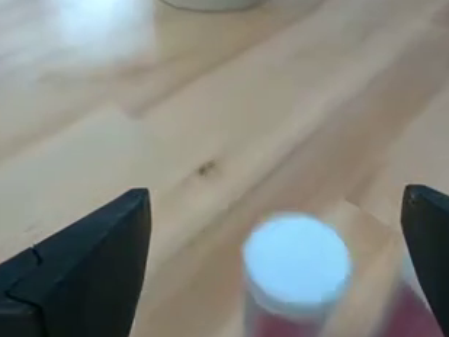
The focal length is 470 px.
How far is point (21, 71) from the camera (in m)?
0.28
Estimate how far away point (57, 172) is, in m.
0.22
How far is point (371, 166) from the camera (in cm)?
23.3
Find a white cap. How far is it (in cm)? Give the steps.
Location: (297, 259)
Edges: (244, 265), (350, 265)
Apparent size = 350 − 244 = 106 px
True size ≈ 2.7 cm
Distance = focal length × true size / apparent size = 470 × 2.7 / 106 = 12.0 cm
